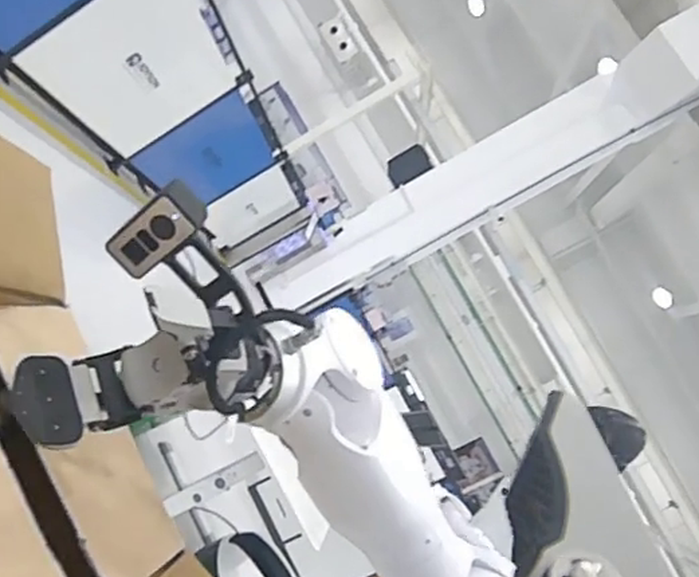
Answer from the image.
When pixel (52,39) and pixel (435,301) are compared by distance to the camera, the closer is pixel (52,39).
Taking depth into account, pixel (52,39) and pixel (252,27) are 3.8 meters apart.
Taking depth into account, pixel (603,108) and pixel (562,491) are 5.4 meters apart.
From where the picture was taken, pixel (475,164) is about 5.5 meters away.
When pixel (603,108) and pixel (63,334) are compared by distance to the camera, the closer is pixel (63,334).
